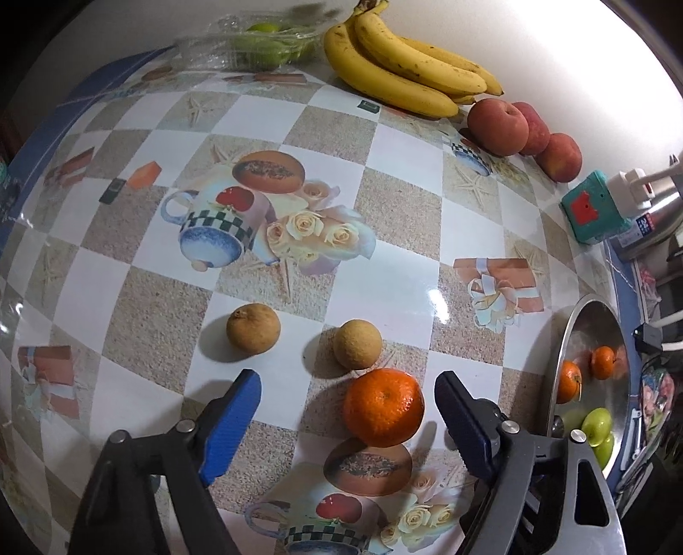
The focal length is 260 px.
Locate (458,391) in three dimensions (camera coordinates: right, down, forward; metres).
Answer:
(0.046, 0.037, 0.096)

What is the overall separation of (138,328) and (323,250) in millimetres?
125

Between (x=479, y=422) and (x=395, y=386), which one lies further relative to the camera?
(x=395, y=386)

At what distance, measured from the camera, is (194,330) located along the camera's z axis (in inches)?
5.04

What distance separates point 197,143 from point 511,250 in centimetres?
27.9

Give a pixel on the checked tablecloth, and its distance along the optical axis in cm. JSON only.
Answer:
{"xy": [384, 205], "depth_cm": 17.6}

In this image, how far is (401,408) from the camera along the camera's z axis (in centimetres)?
10.9

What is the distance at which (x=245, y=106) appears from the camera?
0.578ft

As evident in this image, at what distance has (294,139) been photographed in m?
0.175

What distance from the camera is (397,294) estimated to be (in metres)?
0.159

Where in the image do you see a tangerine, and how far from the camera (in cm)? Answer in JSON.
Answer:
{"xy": [383, 407], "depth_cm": 10.8}

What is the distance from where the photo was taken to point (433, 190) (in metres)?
0.191

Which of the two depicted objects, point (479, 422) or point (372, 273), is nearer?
point (479, 422)

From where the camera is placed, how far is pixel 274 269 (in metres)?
0.147

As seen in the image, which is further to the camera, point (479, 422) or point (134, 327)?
point (134, 327)

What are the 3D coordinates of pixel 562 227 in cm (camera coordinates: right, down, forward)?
(27.2, -9.2, 23.7)

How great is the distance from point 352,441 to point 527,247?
0.224 meters

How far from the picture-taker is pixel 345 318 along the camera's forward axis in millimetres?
149

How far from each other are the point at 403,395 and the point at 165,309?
137 mm
